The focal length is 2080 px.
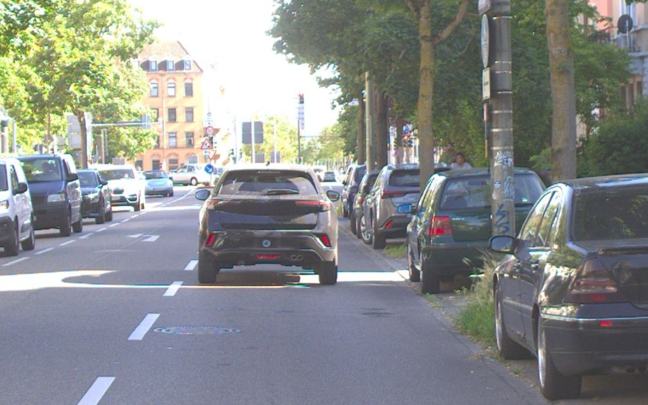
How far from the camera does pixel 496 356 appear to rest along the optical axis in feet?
53.5

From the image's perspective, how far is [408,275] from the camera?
27.8 metres

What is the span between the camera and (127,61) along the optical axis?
79036 millimetres

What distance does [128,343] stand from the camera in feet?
56.7

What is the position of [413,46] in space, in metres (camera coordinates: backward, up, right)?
(-44.53, 3.31, 1.91)

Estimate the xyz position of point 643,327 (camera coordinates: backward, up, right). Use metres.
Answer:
(-12.30, -0.73, 1.88)

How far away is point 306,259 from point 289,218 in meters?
0.67

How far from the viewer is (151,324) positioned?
1920cm

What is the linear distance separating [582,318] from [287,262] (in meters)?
13.6

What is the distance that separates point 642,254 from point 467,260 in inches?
444

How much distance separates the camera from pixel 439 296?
78.0 ft

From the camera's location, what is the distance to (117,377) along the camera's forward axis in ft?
47.7

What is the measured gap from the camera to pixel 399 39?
4400 centimetres

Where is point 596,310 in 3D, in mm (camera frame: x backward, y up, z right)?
(-12498, -644, 1632)

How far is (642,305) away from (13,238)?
82.9ft

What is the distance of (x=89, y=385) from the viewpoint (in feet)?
46.2
